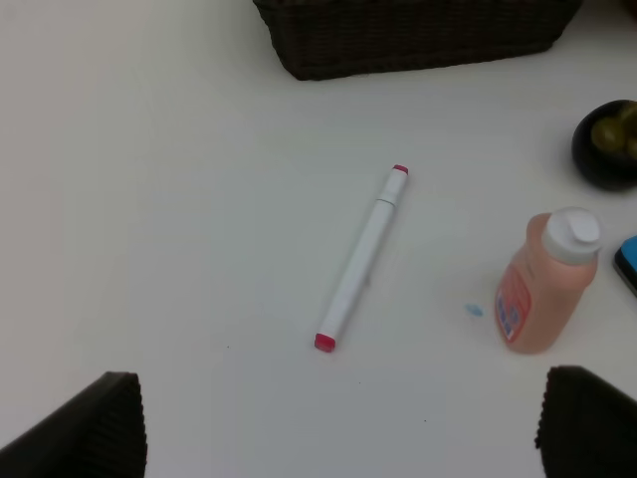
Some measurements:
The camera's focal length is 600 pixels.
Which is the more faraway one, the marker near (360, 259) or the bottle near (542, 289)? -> marker
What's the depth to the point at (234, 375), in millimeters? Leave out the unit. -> 358
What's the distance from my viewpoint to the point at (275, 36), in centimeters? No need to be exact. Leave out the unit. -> 46
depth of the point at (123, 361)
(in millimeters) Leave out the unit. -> 364
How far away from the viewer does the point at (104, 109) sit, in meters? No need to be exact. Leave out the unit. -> 0.48
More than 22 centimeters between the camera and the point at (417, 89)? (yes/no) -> Yes
